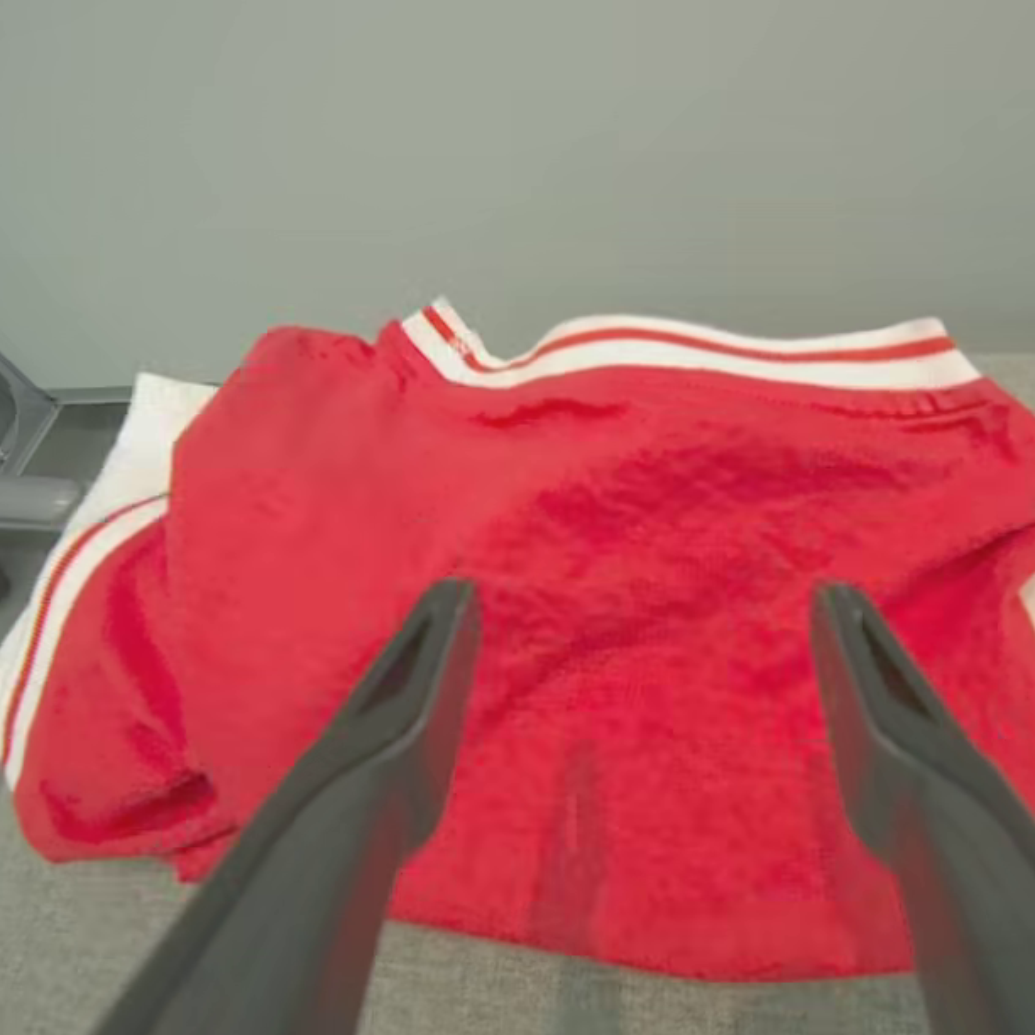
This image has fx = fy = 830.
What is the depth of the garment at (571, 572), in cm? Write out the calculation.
True span ≈ 13.3 cm
Opposite edges: (558, 949), (581, 322)
Apparent span = √((581 - 558)² + (949 - 322)²) = 627 px
Depth = focal length × true span / apparent span = 830 × 13.3 / 627 = 17.6 cm
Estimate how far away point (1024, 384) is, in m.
0.246
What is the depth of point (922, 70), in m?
0.428
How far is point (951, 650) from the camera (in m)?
0.167
